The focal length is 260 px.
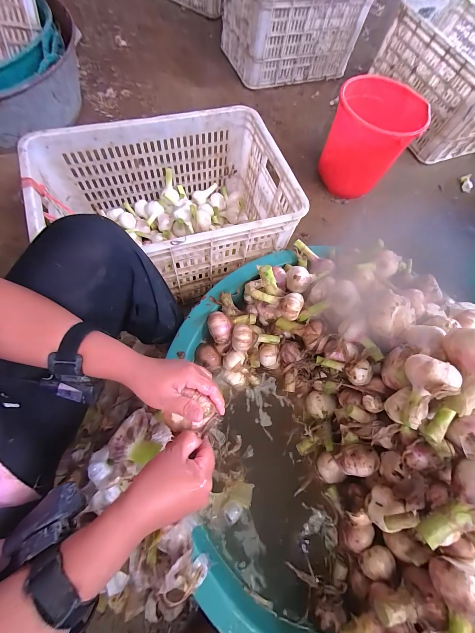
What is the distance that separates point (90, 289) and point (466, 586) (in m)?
0.605

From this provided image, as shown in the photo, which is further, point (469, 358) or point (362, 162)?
point (362, 162)

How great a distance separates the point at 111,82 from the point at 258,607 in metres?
1.709

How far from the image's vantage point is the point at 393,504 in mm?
368

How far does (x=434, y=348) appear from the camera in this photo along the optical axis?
0.334 m

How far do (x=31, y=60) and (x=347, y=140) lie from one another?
97.0 cm

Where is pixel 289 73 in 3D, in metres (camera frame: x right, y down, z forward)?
(0.236, -1.109, 1.168)

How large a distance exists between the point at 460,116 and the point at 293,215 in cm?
96.9

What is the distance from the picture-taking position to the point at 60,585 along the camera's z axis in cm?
21.4

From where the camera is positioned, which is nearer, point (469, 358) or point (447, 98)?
point (469, 358)

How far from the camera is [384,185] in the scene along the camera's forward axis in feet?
3.427

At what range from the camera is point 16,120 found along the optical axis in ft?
2.589

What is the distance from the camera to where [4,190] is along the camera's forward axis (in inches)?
32.70

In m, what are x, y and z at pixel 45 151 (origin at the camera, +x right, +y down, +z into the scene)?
(-0.424, -0.364, 0.566)

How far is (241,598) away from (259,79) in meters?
1.671

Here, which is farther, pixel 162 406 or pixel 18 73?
pixel 18 73

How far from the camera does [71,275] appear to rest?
0.334 m

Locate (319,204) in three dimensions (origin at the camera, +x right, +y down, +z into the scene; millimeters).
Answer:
(296, -408, 930)

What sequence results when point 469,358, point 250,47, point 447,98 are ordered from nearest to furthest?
point 469,358, point 447,98, point 250,47

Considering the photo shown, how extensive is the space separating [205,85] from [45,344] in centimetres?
148.7

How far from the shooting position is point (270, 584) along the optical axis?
1.390 ft

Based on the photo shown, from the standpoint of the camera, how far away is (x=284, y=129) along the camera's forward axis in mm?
1264

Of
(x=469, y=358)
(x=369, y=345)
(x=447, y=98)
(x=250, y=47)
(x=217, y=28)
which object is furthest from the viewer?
(x=217, y=28)
